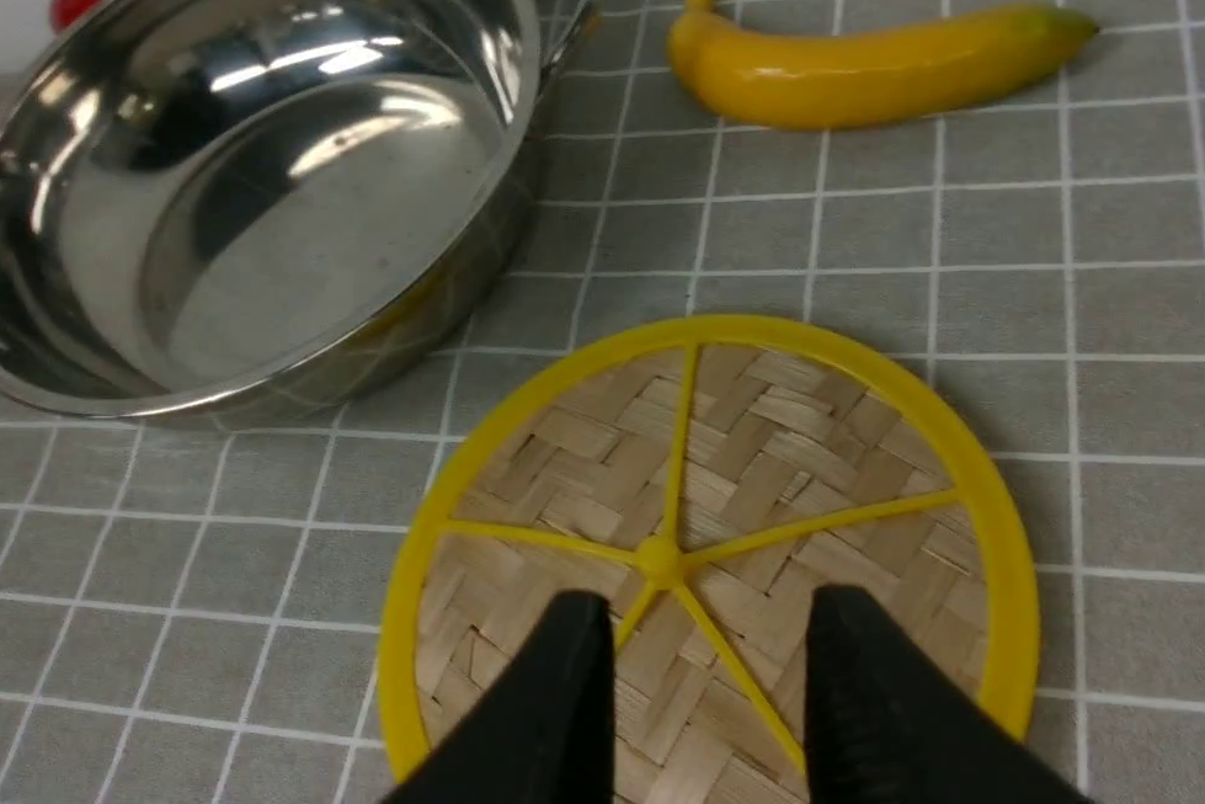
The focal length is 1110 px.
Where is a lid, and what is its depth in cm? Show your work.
Pixel: (790, 458)
Edges: (396, 559), (1032, 559)
Apparent size = 1032 - 396 = 636 px
Actual size ≈ 22.4 cm
Distance = focal length · actual size / apparent size = 1110 · 22.4 / 636 = 39.1 cm
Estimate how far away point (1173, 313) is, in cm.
39.5
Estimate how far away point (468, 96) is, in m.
0.54
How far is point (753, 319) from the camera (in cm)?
42.5
